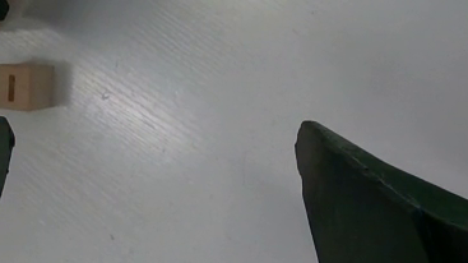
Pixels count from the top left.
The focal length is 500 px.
Can you tell me the distance from the gripper's fingers to the single block at 23,83, in millimetres? A rough figure will do.
~208mm.

